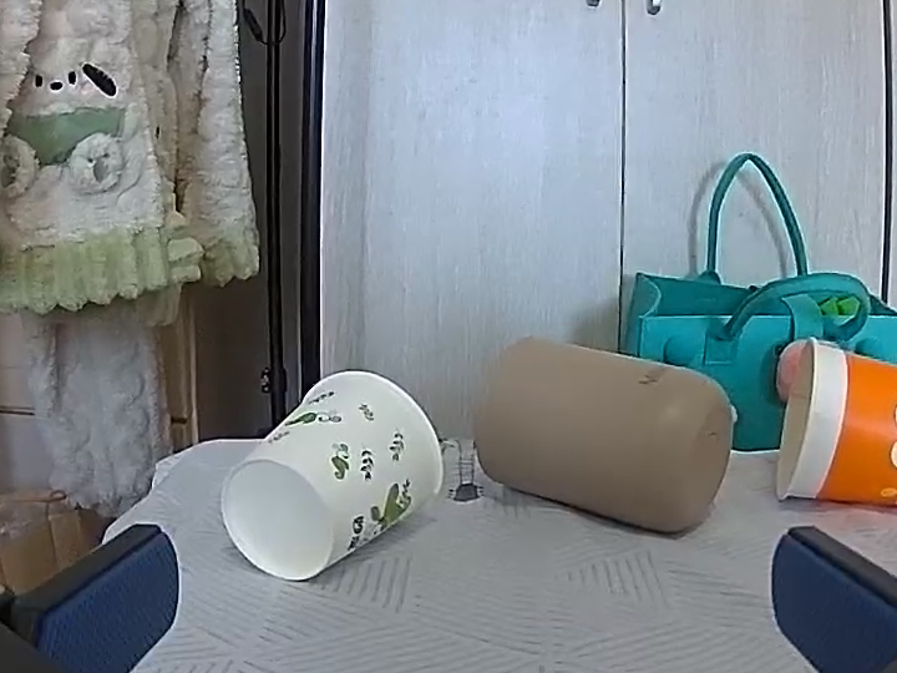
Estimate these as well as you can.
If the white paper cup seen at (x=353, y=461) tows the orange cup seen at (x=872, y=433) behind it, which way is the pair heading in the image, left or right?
left

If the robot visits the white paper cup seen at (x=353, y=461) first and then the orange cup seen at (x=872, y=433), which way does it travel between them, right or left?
right

